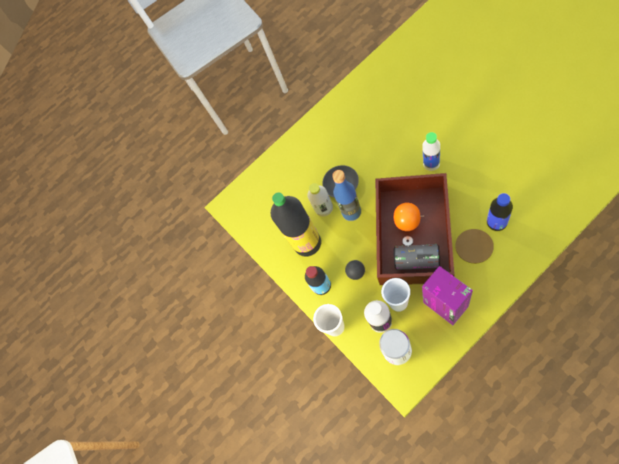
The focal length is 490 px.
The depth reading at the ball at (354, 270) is 1.36 meters.
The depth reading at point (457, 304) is 1.15 meters.
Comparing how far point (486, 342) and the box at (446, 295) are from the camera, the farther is point (486, 342).
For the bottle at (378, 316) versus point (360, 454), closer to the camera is the bottle at (378, 316).
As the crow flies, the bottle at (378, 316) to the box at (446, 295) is 0.17 meters.
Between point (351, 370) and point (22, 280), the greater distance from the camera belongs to point (22, 280).
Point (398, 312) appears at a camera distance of 1.34 meters.
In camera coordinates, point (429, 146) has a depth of 1.37 meters.
